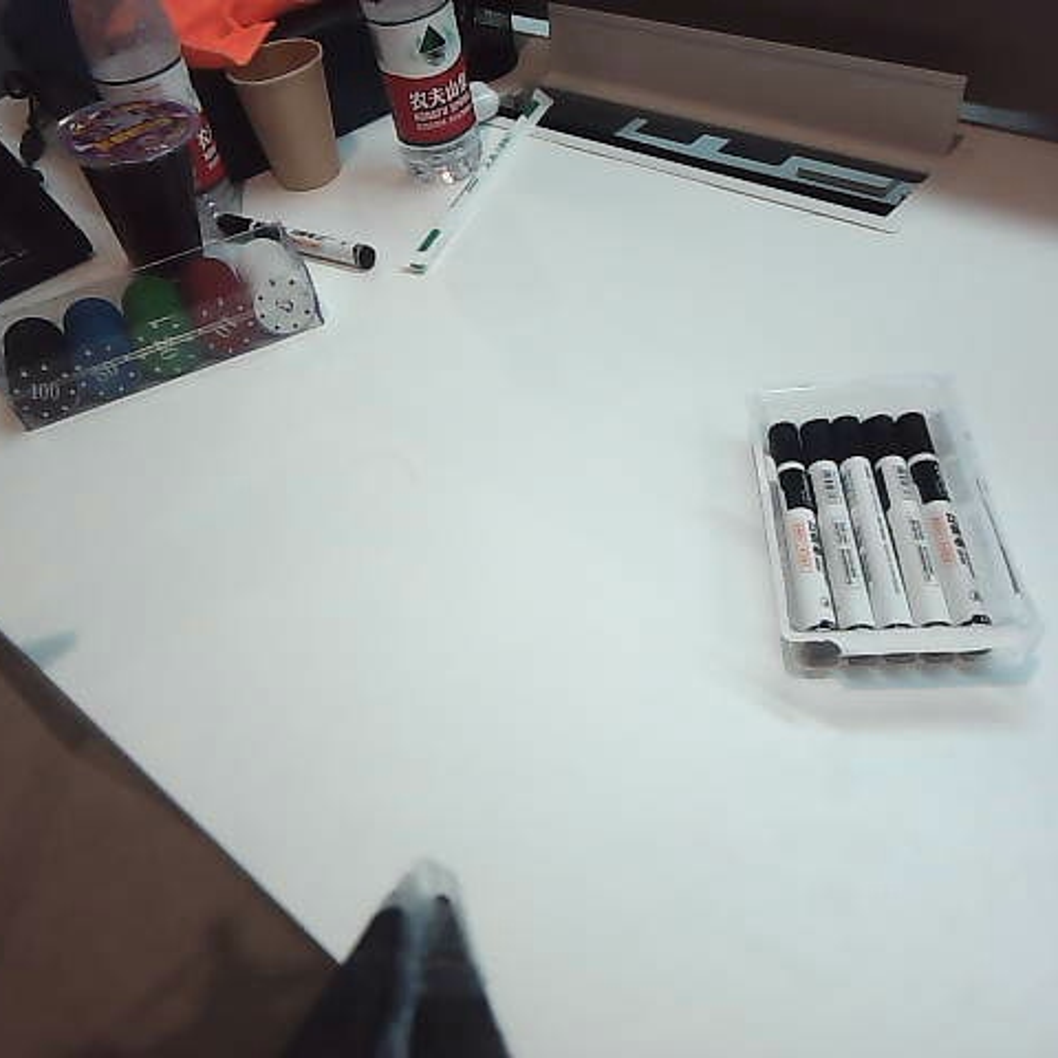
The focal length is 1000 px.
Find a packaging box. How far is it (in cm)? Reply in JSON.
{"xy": [895, 640], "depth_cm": 41.2}
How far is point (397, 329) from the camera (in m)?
0.664
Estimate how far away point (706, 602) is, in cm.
47.5
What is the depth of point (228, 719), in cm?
46.9
